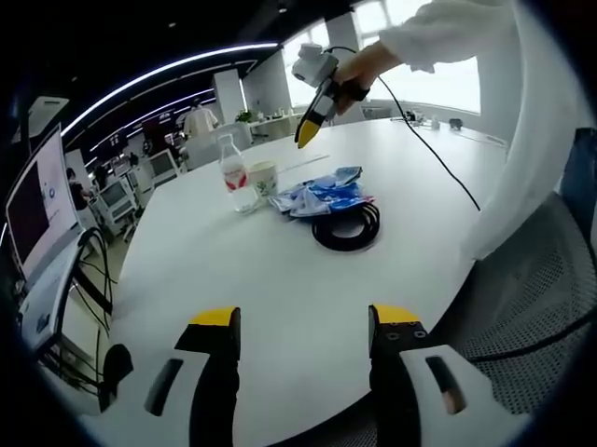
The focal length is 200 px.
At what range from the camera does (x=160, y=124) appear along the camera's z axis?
238.1cm

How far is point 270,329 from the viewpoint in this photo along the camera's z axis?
197mm

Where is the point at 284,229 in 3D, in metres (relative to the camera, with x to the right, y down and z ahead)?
(-0.037, 0.015, 0.354)

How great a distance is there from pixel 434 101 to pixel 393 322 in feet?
9.01

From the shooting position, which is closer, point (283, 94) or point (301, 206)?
point (301, 206)

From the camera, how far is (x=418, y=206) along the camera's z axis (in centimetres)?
34.4

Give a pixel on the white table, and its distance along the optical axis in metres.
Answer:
[252,270], 0.280 metres

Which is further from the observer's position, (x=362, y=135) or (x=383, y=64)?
(x=362, y=135)

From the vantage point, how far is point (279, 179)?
0.57m

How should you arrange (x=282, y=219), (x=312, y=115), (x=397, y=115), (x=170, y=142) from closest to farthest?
(x=312, y=115) < (x=282, y=219) < (x=397, y=115) < (x=170, y=142)

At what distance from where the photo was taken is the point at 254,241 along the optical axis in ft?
1.11

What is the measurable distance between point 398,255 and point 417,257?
29mm

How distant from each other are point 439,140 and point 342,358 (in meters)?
1.06

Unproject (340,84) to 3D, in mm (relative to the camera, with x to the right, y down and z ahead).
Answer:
(64, -241, 280)

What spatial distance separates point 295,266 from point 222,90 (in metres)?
6.23

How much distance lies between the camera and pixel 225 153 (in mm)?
353

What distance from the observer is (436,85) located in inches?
61.47

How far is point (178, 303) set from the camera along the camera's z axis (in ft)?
0.78
